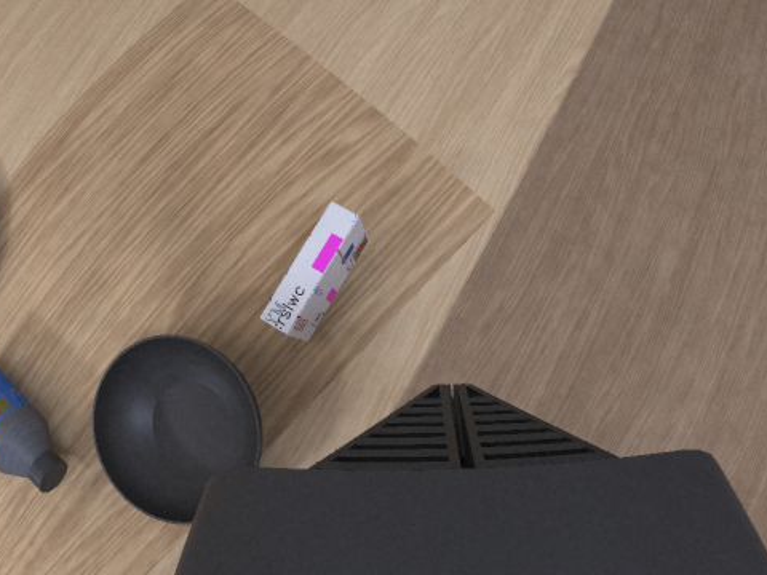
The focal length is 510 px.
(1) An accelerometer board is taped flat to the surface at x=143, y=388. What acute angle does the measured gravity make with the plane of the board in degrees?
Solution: 58
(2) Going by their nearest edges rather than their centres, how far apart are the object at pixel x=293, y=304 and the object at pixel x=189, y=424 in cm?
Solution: 3.5
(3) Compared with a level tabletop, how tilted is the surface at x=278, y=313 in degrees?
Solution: 0
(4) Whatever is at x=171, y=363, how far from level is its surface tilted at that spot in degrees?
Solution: 35
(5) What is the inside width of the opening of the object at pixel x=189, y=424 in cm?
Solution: 11.7
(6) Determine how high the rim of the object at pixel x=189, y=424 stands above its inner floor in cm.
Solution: 3.4
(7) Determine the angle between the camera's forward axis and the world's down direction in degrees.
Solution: 10
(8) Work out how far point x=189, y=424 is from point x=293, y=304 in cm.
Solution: 12.7
